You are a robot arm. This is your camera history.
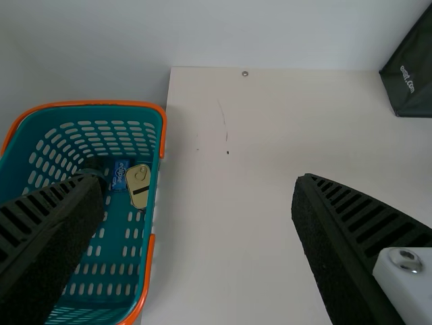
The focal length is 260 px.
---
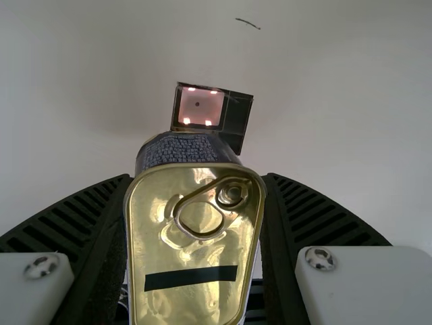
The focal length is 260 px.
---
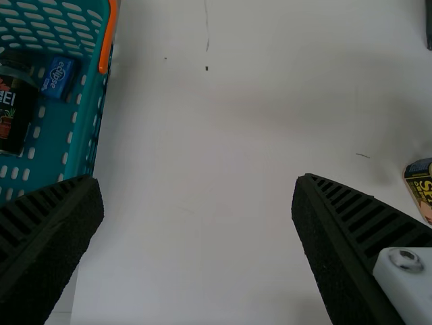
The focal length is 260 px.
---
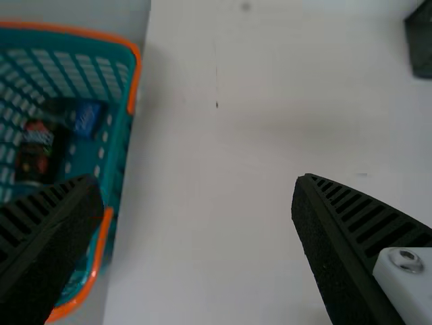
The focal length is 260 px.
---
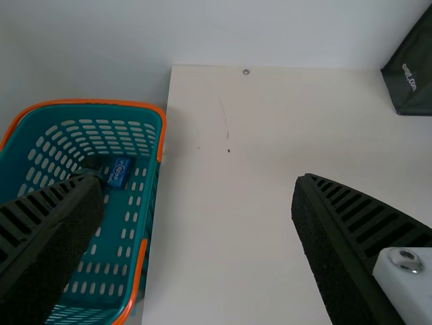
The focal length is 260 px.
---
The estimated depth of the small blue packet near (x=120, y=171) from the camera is 59.8 centimeters.
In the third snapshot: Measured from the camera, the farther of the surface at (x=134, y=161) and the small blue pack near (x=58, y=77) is the small blue pack near (x=58, y=77).
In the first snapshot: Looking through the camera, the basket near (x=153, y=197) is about 39.8 centimeters away.
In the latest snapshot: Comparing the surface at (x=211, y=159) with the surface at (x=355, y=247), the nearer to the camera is the surface at (x=355, y=247).
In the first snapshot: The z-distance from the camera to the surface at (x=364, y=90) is 57.9 centimeters.
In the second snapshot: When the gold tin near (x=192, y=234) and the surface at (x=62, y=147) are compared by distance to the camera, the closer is the gold tin near (x=192, y=234).
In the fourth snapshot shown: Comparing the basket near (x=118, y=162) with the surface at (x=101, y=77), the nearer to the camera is the basket near (x=118, y=162).
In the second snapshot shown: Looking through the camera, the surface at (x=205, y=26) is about 20.9 centimeters away.
